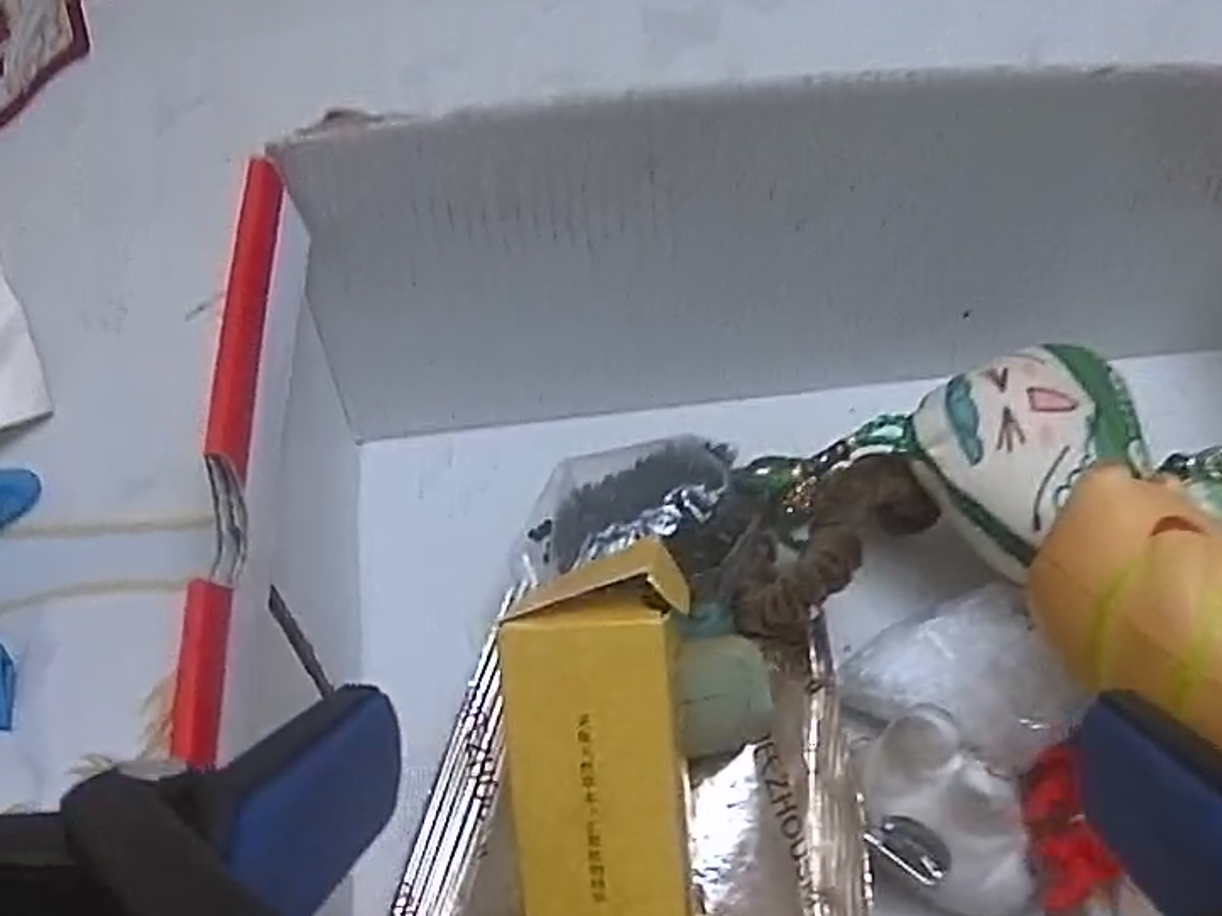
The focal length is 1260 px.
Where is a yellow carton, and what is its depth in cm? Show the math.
Position in the image: (594, 790)
Edges: (502, 763), (683, 760)
Size in pixels = sqrt((683 - 502)^2 + (763 - 760)^2) = 181 px
Real size ≈ 3.2 cm
Distance from the camera = focal length * real size / size in pixels = 1260 * 3.2 / 181 = 22.3 cm
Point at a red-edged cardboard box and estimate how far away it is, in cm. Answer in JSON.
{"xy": [810, 207], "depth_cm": 31.8}
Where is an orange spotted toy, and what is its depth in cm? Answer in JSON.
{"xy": [1216, 629], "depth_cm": 21.7}
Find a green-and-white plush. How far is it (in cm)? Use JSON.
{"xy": [1021, 443], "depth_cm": 28.3}
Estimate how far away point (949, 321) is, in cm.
35.6
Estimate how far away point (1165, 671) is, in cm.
22.2
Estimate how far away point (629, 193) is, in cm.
30.7
